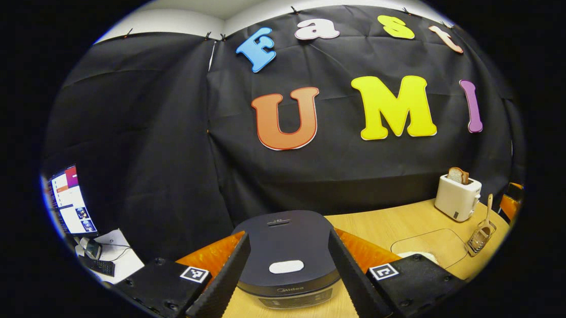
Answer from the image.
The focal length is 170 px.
How much farther off is point (216, 155) than point (420, 184), in metres? Answer in JSON.

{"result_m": 0.307}

Would you say point (398, 191) is behind point (247, 139), depth-wise, from the camera's view? Answer in JSON.

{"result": false}

From the camera's point of view, which is nearer: point (229, 241) or point (398, 141)? Answer in JSON.

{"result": "point (229, 241)"}

Need depth of point (321, 157) from the camera. (in metres) Answer in JSON.

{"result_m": 0.623}

Could you work out the distance between point (420, 184) and point (398, 191), in metres? Answer in JSON.

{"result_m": 0.113}

How far does point (398, 141) sit from point (216, 155), in metres? Answer in JSON.

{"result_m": 0.845}

Point (229, 241) from point (247, 139), distance, in metres? Answer in JSON.

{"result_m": 0.651}

